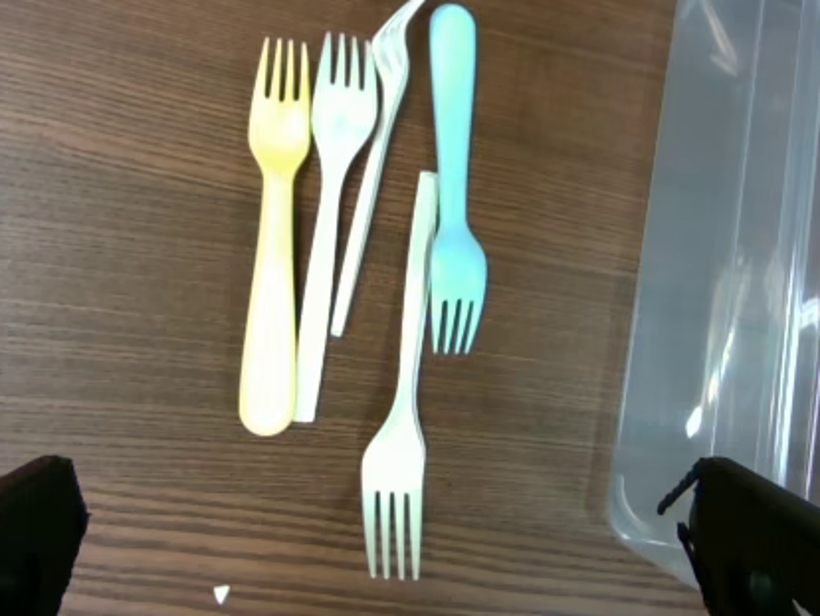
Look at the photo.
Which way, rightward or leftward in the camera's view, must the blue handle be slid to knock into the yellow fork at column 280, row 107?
leftward

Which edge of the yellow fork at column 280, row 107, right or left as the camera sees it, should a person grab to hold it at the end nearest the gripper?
right

